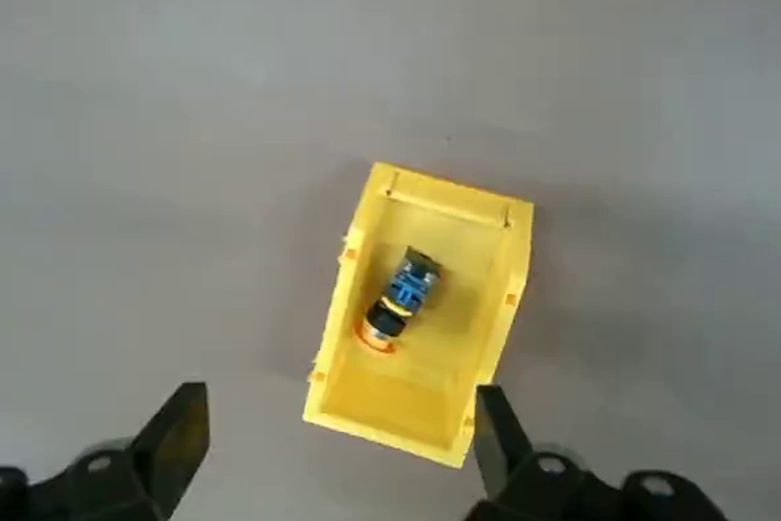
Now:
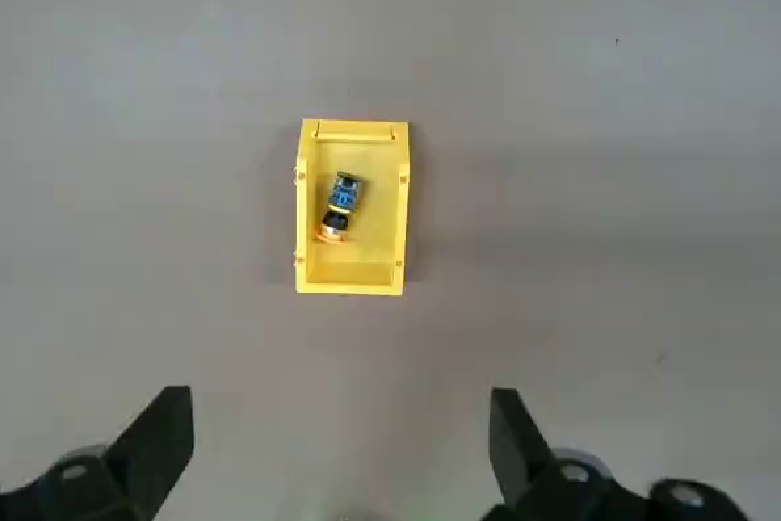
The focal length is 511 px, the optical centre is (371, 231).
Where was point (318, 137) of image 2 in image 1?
[391, 195]
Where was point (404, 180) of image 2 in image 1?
[513, 299]
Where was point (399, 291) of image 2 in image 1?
[459, 462]
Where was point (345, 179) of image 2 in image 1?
[417, 266]
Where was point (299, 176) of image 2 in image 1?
[348, 253]
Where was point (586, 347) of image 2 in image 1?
out of view
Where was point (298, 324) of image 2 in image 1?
[299, 440]
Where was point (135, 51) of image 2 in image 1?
[161, 12]
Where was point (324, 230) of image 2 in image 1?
[367, 330]
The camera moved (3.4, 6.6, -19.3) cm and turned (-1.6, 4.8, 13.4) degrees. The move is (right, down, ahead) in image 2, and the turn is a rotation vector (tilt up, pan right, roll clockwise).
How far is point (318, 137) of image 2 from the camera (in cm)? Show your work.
Match in image 1: (391, 195)
Lens distortion: small
Without the rotation = (391, 195) rotated by (1.6, -4.8, -13.4) degrees = (338, 182)
Shift in y = 182 - 137 = 45 px
Pixels from centre = 182 - 231 = -49 px
Depth = (focal length * move down - pixels from centre * move ahead) / shift = (511 * 6.6 - (-49) * (-19.3)) / 45 = (3372.6 - 945.7) / 45 = 2426.9 / 45 = 53.9 cm
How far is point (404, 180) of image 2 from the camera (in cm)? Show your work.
Match in image 1: (513, 299)
Lens distortion: small
Without the rotation = (513, 299) rotated by (1.6, -4.8, -13.4) degrees = (478, 254)
Shift in x = 478 - 404 = 74 px
Pixels from centre = 478 - 371 = 107 px
Depth = (focal length * move right - pixels from centre * move ahead) / shift = (511 * 3.4 - 107 * (-19.3)) / 74 = (1737.4 - (-2065.1)) / 74 = 3802.5 / 74 = 51.4 cm
